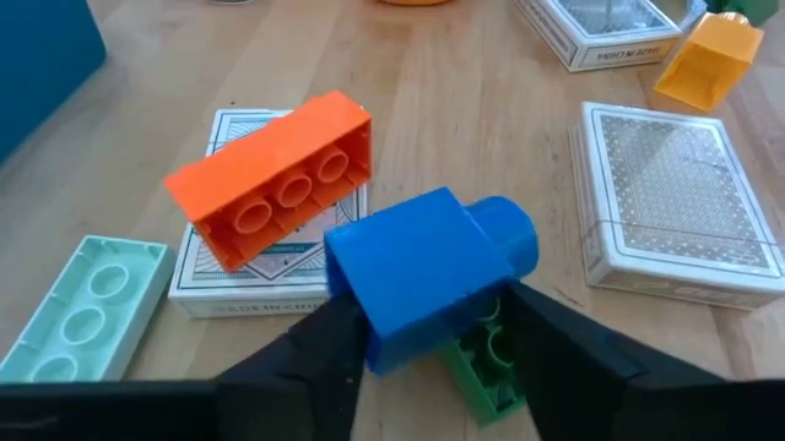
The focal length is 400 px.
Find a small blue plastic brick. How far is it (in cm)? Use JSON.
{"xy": [421, 259], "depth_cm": 9.5}
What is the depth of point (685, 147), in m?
0.17
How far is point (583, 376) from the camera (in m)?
0.07
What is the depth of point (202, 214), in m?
0.11
